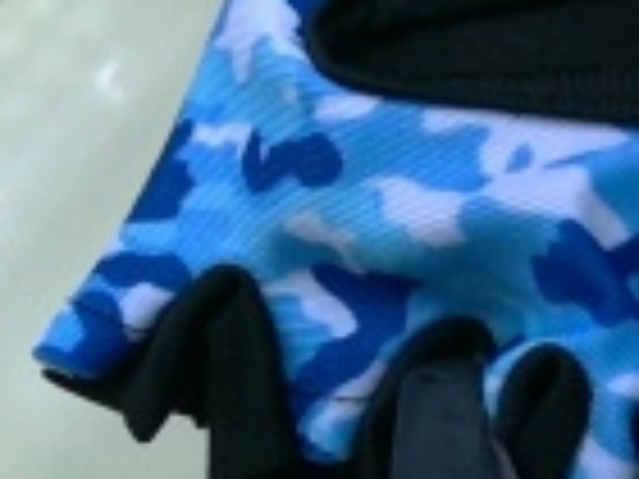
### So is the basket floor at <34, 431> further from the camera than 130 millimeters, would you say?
Yes

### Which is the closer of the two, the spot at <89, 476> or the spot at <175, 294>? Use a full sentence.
Of the spot at <175, 294> and the spot at <89, 476>, the one nearer the lens is the spot at <175, 294>.

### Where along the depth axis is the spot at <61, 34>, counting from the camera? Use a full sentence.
Relative to the camera, the spot at <61, 34> sits at a depth of 302 millimeters.

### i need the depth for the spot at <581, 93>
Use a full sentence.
Judging by eye, the spot at <581, 93> is 84 millimeters from the camera.

